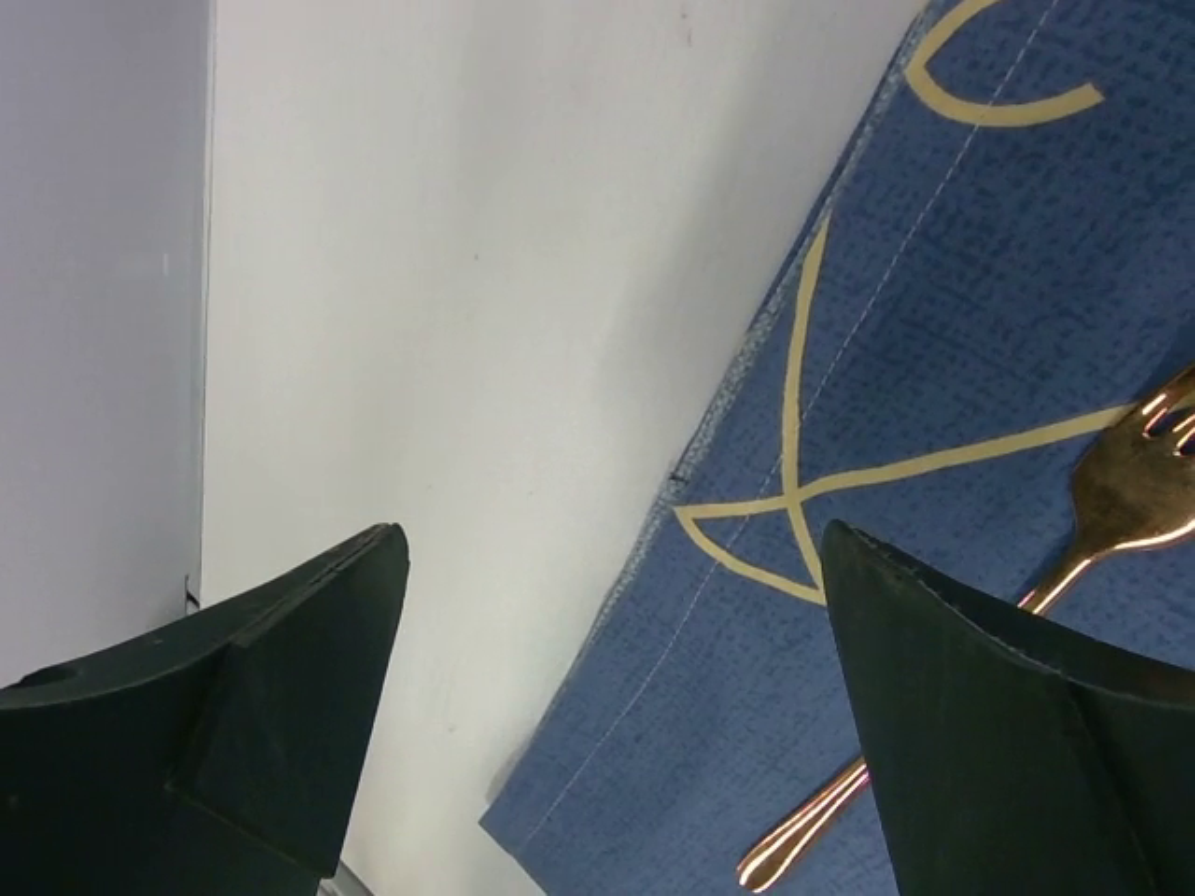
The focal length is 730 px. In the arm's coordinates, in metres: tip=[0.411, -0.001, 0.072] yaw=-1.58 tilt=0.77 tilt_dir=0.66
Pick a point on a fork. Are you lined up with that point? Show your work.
Fork: at (1134, 476)
Spot straight below the gripper: (717, 472)
Gap right in the image ≈ 0.089 m
Gap up in the image ≈ 0.015 m
Image right, in the arm's axes = (cos(yaw), sin(yaw)) = (cos(-1.58), sin(-1.58)) = (-0.009, -1.000)
Image up, in the arm's axes = (-sin(yaw), cos(yaw)) = (1.000, -0.009)
Move = gap right × image right + gap up × image up = 0.089 × (-0.009, -1.000) + 0.015 × (1.000, -0.009) = (0.014, -0.089) m
Target = tip + move = (0.411, -0.001) + (0.014, -0.089) = (0.425, -0.090) m
Length of the move = √(0.014² + (-0.089)²) = 0.090 m
Lined up (within 0.02 m)? 0.090 ≥ 0.02, so no
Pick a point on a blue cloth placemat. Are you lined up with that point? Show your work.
Blue cloth placemat: at (984, 288)
Spot straight below the gripper: (717, 472)
Gap right in the image ≈ 0.058 m
Gap up in the image ≈ 0.050 m
Image right, in the arm's axes = (cos(yaw), sin(yaw)) = (cos(-1.58), sin(-1.58)) = (-0.009, -1.000)
Image up, in the arm's axes = (-sin(yaw), cos(yaw)) = (1.000, -0.009)
Move = gap right × image right + gap up × image up = 0.058 × (-0.009, -1.000) + 0.050 × (1.000, -0.009) = (0.049, -0.058) m
Target = tip + move = (0.411, -0.001) + (0.049, -0.058) = (0.460, -0.059) m
Length of the move = √(0.049² + (-0.058)²) = 0.076 m
Lined up (within 0.02 m)? 0.076 ≥ 0.02, so no
